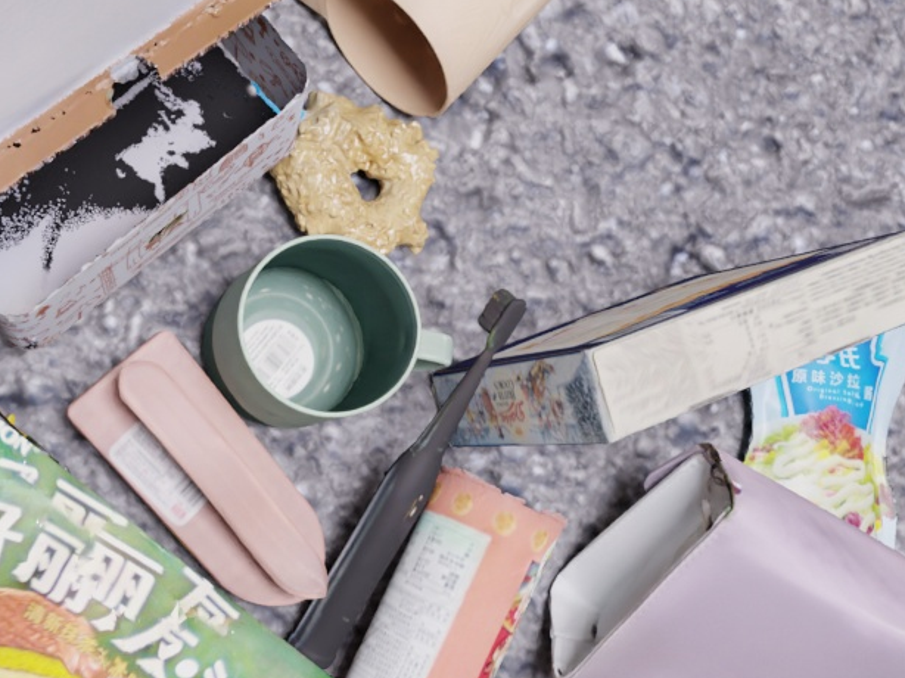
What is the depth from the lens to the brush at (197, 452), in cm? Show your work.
Edge pixels: (118, 364), (312, 600)
Real span parallel to the image plane ≈ 14.6 cm
Span in pixels = sqrt((312 - 118)^2 + (600 - 364)^2) = 306 px
Focal length ≈ 1350 px
Depth = focal length * real span / span in pixels = 1350 * 14.6 / 306 = 64.4 cm
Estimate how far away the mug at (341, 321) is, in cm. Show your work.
Edge pixels: (234, 406), (403, 276)
Real span parallel to the image plane ≈ 10.2 cm
Span in pixels = sqrt((403 - 234)^2 + (406 - 276)^2) = 213 px
Depth = focal length * real span / span in pixels = 1350 * 10.2 / 213 = 64.6 cm
